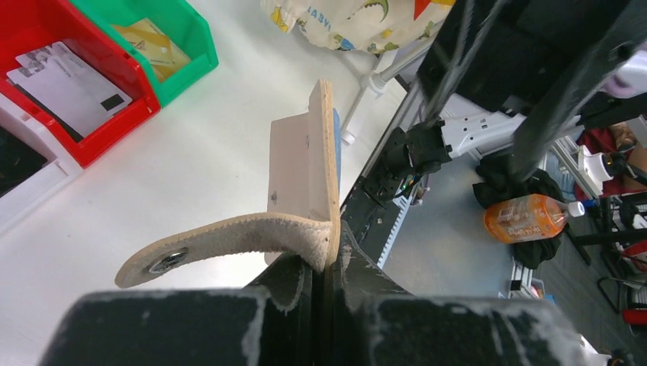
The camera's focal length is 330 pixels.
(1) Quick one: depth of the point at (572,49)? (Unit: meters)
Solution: 0.191 meters
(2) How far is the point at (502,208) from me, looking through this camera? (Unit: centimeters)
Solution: 80.5 centimeters
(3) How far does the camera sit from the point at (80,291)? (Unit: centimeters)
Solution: 35.8 centimeters
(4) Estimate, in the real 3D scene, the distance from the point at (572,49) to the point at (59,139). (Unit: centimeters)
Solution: 44.3 centimeters
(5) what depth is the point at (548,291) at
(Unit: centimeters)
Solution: 257.5 centimeters
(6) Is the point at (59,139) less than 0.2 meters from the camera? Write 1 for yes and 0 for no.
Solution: 0
